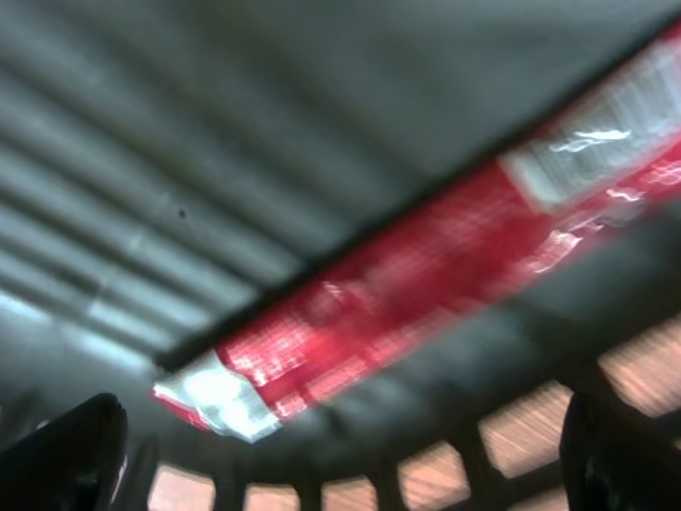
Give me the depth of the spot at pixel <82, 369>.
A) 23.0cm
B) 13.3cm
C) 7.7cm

B

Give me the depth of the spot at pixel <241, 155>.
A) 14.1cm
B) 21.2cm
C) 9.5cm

C

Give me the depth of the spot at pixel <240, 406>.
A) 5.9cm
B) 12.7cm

B

